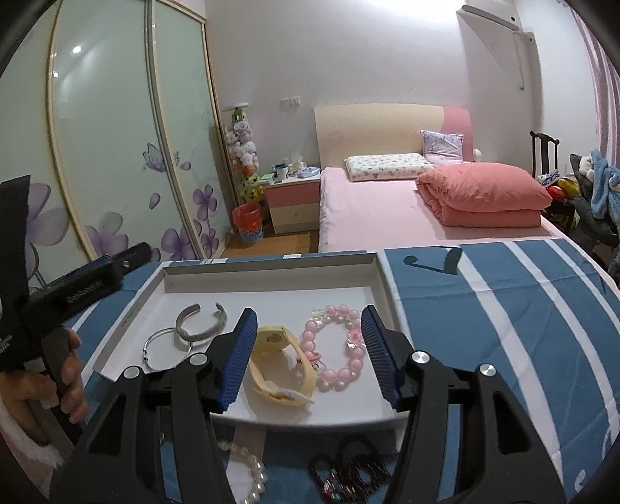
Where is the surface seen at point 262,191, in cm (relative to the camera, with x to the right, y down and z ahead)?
(-41.2, -52.2, 201.7)

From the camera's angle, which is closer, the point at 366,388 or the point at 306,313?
the point at 366,388

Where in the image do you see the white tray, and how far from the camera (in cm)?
(271, 278), 31.1 cm

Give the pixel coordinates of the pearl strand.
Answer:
[248, 468]

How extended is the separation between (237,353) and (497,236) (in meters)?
1.186

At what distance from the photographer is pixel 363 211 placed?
121.2 cm

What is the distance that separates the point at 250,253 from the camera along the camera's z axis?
6.082ft

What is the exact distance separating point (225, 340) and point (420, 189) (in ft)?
4.827

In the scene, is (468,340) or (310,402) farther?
(468,340)

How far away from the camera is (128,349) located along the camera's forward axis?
0.223 meters

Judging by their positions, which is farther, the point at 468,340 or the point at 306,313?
the point at 306,313

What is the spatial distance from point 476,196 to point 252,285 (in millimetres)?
1011

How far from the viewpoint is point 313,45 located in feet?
4.852

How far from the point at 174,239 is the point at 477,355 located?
5.114 ft

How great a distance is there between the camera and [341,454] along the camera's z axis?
0.127m

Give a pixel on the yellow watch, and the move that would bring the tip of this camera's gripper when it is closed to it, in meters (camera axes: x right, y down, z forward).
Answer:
(278,364), offset (-0.031, 0.069, 0.075)

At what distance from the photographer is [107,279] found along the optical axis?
108 mm

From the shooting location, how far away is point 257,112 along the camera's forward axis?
1.829m

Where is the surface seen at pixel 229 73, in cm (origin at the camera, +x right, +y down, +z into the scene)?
(-72.3, -161.0, 162.4)

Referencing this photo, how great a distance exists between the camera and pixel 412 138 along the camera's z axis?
1.766 metres
